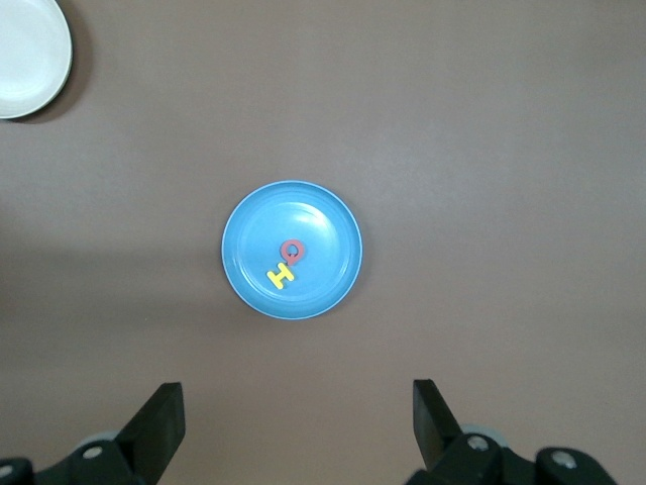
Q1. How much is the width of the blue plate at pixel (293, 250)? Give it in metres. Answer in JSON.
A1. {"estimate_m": 0.20}

